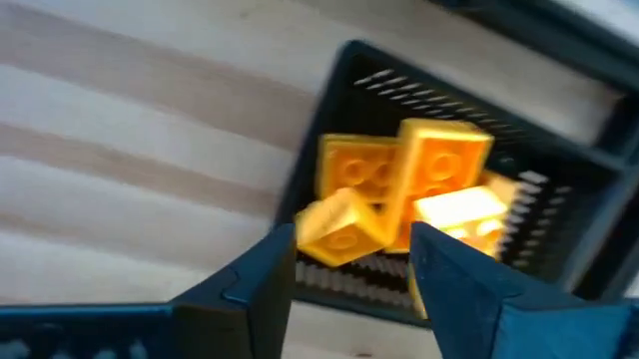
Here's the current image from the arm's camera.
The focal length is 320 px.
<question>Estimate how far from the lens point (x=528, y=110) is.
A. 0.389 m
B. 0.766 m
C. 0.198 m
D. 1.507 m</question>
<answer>C</answer>
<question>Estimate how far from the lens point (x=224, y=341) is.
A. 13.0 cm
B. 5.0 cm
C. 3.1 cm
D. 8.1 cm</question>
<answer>B</answer>
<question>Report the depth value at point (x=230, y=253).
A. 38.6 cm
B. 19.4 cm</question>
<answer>B</answer>
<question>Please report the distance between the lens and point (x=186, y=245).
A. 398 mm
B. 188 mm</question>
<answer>B</answer>
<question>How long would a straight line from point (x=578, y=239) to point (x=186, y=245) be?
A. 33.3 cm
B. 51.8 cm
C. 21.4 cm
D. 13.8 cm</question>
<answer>C</answer>
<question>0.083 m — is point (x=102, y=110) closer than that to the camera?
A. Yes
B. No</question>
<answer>B</answer>
